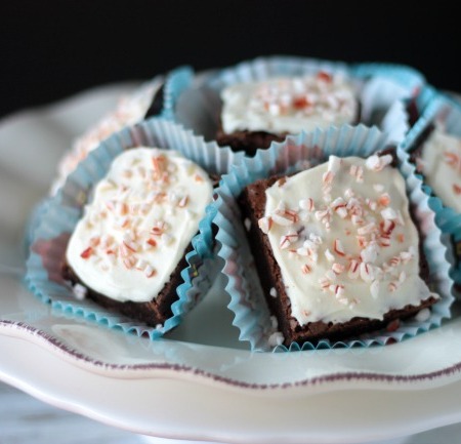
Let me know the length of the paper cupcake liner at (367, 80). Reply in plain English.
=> Looks like 7.4 cm.
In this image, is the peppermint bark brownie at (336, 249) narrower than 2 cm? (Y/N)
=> N
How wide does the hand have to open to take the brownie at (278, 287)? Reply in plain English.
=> I'd put it at 4.3 cm.
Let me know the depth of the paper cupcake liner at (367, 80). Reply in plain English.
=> About 33.4 cm.
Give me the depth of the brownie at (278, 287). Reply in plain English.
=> It's 25.1 cm away.
